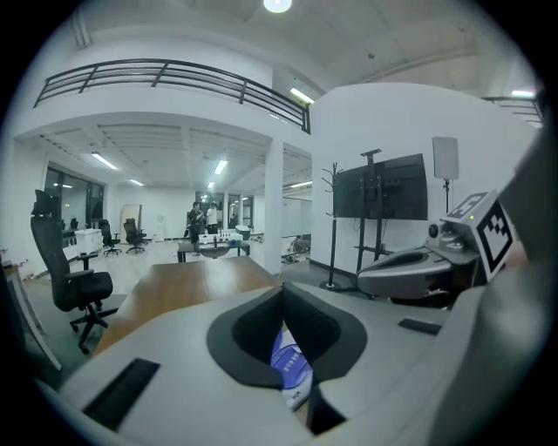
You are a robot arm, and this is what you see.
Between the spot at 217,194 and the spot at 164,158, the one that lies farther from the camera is the spot at 217,194.
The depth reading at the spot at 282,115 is 2.31 meters.
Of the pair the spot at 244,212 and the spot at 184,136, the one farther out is the spot at 244,212.
